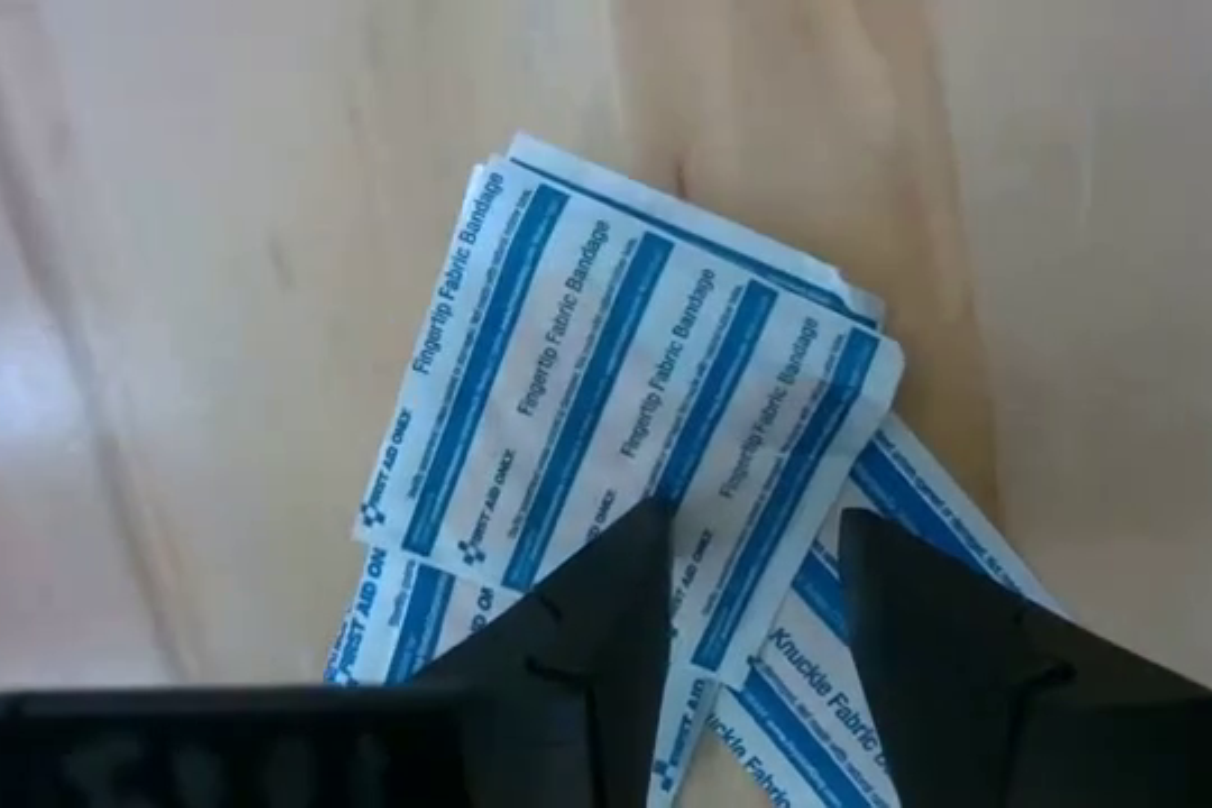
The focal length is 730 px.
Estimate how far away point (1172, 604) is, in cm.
10.5
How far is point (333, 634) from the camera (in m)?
0.12
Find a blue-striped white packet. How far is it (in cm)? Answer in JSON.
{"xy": [634, 369], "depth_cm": 10.3}
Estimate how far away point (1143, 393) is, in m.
0.10
